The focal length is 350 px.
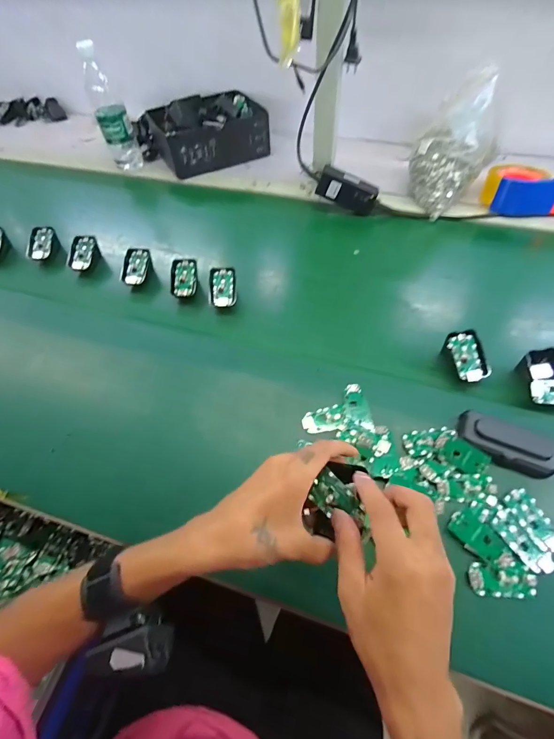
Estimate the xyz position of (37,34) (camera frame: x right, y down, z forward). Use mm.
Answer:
(-720, -1008, 1049)

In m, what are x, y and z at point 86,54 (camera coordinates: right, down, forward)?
(-0.368, -0.607, 0.673)

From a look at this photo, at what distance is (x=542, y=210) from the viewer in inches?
26.13

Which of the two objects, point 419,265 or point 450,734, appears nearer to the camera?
point 450,734

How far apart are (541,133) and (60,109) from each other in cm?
157.4

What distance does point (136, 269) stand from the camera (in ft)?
2.00

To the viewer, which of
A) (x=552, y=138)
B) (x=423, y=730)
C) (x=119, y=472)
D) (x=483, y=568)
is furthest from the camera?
(x=552, y=138)

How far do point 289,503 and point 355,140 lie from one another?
1.09m

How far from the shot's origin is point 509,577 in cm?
35.8

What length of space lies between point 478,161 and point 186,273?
0.58 meters

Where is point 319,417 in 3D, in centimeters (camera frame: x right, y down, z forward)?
(5.6, 6.2, 45.7)

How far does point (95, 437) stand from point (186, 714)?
37.0cm

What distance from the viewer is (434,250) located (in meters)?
0.78

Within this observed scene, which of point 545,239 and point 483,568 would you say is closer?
point 483,568

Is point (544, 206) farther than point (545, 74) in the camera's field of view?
No

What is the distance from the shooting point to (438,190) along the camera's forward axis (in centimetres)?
66.8

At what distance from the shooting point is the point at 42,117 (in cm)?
105.0

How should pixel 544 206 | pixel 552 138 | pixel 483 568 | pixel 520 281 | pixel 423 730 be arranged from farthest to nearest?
1. pixel 552 138
2. pixel 520 281
3. pixel 544 206
4. pixel 483 568
5. pixel 423 730

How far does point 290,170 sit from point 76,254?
19.46 inches

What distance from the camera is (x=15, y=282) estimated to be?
25.89 inches

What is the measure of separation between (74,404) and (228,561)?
0.38 metres

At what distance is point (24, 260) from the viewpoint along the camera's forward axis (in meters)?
0.68

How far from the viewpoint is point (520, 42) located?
1141 mm
